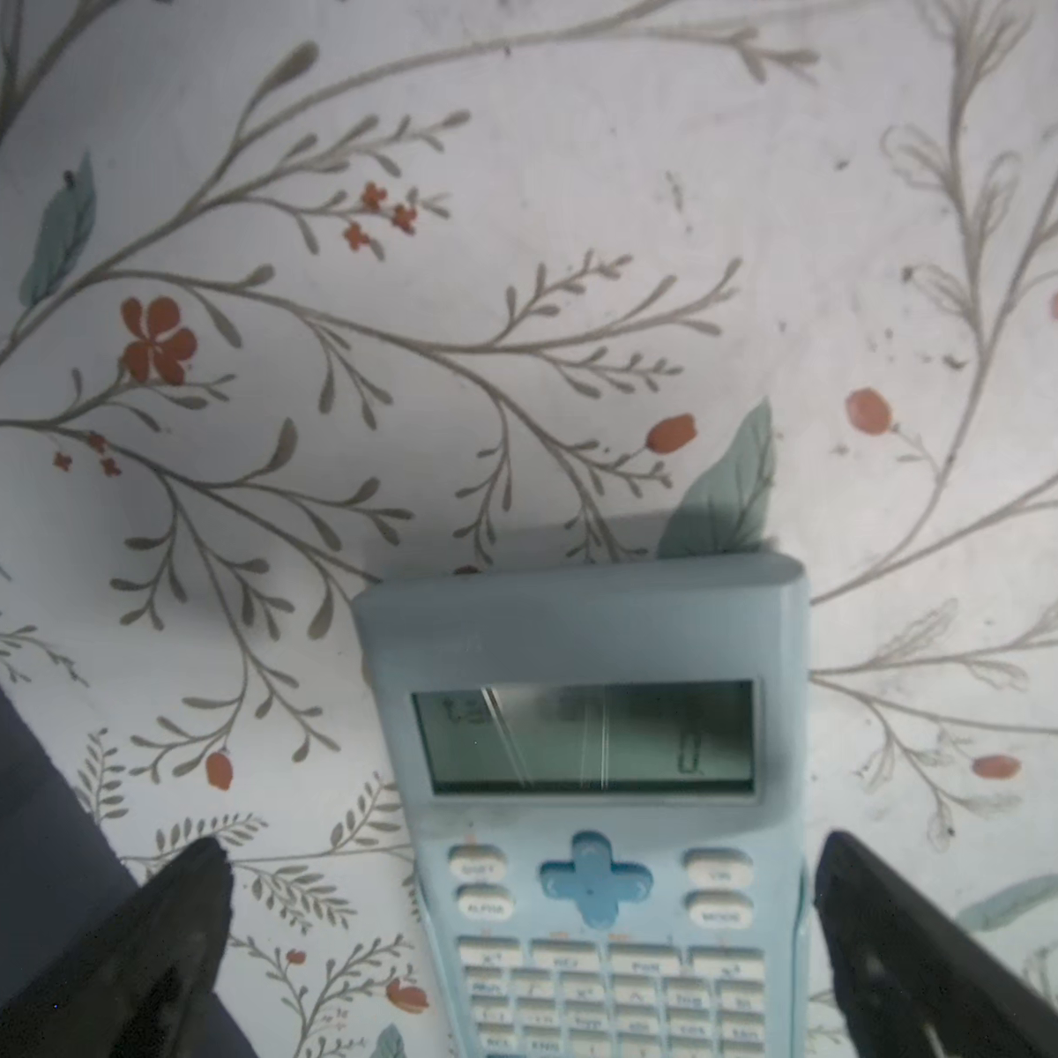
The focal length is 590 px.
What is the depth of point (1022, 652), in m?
0.10
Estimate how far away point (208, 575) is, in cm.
12.6
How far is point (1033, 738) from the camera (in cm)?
11.0
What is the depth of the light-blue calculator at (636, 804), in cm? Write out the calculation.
Physical size ≈ 7.4 cm
Endpoints: (404, 804), (801, 804)
Size in the image = 801 - 404 = 397 px
Depth = focal length * physical size / size in the image = 590 * 7.4 / 397 = 11.0 cm
